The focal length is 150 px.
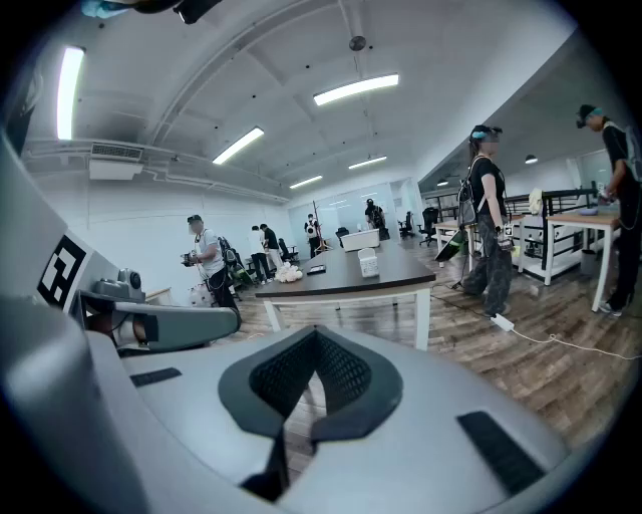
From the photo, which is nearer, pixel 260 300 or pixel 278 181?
pixel 260 300

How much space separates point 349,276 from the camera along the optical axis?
2.256 ft

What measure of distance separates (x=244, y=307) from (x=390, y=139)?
6.206 metres

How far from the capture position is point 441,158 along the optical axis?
8.646ft

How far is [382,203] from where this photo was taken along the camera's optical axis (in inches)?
199.19

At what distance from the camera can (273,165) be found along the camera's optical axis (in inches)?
181.50

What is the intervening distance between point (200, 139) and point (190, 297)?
3.388 metres

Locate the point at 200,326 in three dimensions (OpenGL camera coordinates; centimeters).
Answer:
(-8.9, -5.4, -8.9)

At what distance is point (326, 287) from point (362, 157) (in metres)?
5.857

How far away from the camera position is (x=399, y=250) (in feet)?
3.100

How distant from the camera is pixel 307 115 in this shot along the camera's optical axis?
274.7cm

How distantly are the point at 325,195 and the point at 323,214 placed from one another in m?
0.741

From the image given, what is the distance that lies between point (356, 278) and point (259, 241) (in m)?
3.719

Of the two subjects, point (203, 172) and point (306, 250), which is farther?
point (306, 250)

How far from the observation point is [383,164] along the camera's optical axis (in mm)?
4747

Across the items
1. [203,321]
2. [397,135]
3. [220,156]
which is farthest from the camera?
[397,135]

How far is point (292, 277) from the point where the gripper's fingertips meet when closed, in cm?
72.4

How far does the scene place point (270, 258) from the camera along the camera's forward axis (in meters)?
4.262

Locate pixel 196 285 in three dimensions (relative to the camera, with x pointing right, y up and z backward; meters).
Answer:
(-2.726, -0.713, -2.767)

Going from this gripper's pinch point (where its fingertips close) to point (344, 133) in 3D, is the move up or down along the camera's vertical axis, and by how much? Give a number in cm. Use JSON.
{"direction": "up", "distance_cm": 351.0}

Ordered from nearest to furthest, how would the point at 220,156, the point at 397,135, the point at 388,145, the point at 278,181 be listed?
the point at 220,156 < the point at 397,135 < the point at 388,145 < the point at 278,181

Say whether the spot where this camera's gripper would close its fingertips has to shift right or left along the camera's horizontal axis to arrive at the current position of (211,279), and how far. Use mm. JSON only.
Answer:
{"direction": "left", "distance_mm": 1393}

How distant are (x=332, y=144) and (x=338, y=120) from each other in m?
1.054

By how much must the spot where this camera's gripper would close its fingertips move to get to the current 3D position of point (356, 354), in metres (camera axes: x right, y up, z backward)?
(0.025, 0.002, 0.040)

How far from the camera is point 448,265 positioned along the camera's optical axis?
2184 mm

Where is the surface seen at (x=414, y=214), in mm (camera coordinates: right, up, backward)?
(3427, 1407, -4867)

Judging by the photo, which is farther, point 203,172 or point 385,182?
point 385,182
